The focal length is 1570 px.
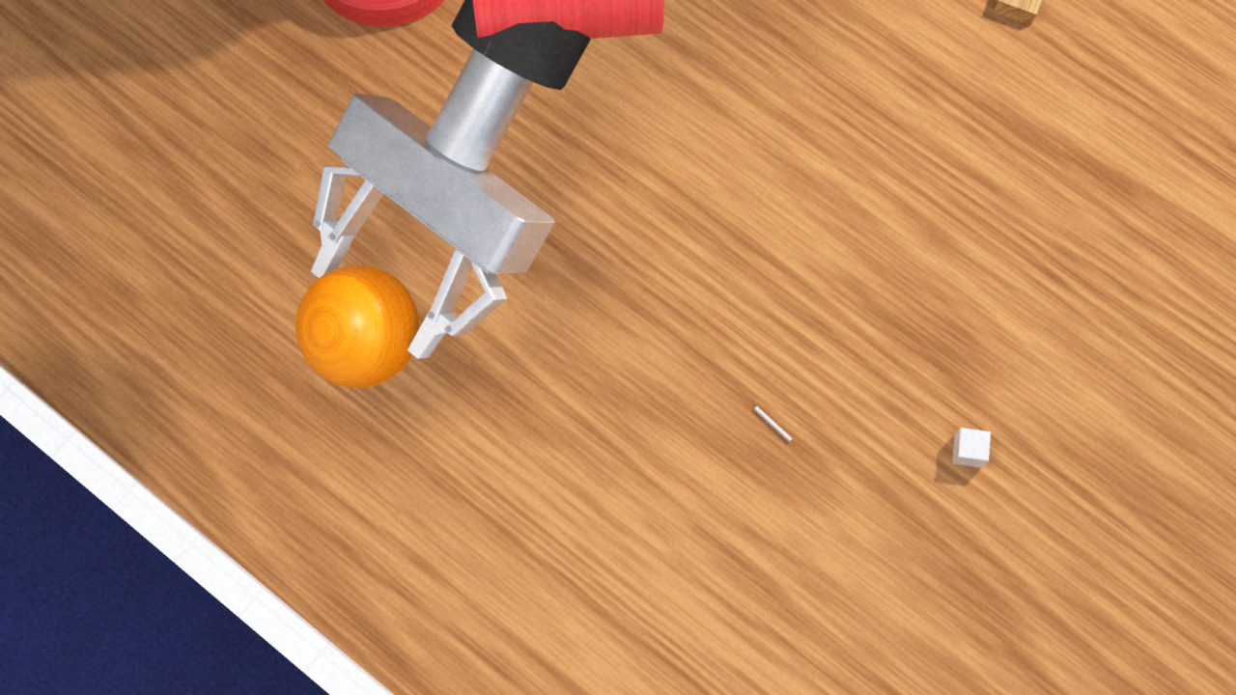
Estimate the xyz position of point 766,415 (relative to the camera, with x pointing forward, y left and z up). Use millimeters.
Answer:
(1219, -115, -53)

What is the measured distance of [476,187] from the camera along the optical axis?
94.7 centimetres

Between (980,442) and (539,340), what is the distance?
1.148 ft

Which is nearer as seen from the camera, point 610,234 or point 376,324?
point 376,324

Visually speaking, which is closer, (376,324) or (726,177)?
(376,324)

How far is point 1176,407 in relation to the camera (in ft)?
4.03

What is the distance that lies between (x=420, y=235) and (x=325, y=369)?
0.975ft

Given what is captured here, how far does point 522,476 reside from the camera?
3.958 feet

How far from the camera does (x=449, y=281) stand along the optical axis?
0.97 m

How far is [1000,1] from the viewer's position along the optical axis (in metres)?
1.32

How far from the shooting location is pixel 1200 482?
3.966 ft

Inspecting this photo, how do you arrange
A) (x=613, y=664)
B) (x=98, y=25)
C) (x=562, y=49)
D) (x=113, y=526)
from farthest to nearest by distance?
(x=113, y=526) > (x=98, y=25) > (x=613, y=664) > (x=562, y=49)

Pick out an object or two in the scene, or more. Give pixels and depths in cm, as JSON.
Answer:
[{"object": "block", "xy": [971, 447], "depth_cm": 119.2}]

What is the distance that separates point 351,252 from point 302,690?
0.69 meters

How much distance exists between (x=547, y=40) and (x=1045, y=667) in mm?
603

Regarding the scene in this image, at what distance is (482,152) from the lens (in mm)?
961

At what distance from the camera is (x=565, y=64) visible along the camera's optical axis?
0.94 meters

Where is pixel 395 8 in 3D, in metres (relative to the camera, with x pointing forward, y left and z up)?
(1.296, 0.184, 0.280)
